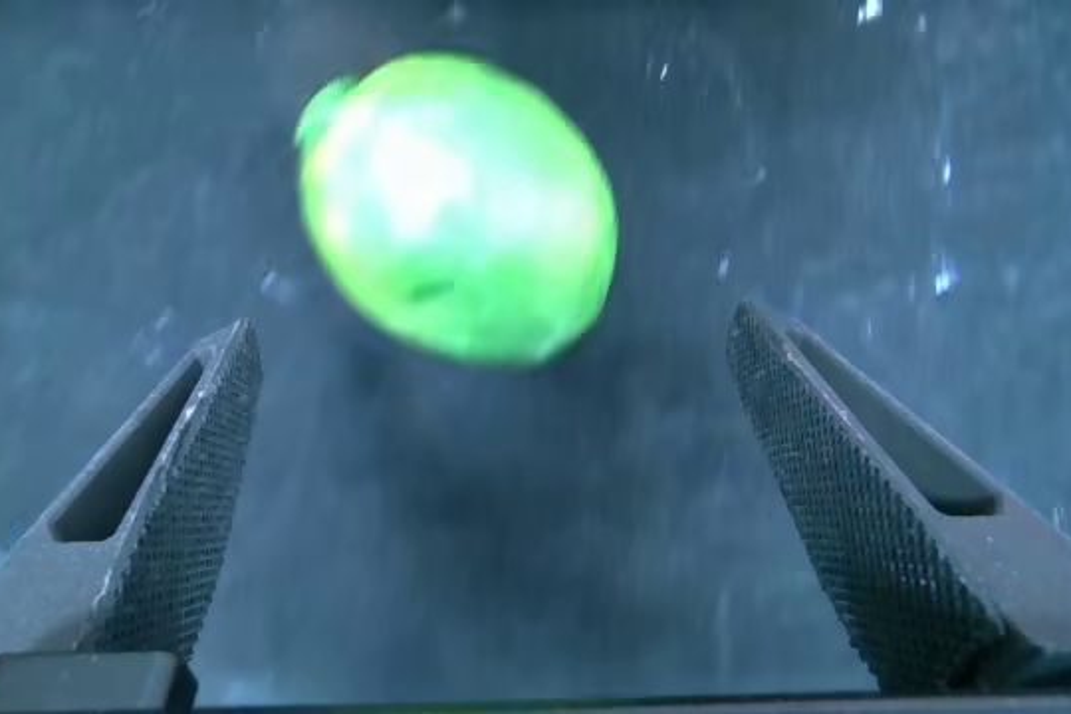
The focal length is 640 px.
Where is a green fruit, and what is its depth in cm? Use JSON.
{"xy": [457, 195], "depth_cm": 12.7}
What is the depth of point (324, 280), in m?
0.191
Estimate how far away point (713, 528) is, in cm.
23.5
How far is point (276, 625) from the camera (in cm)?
23.1
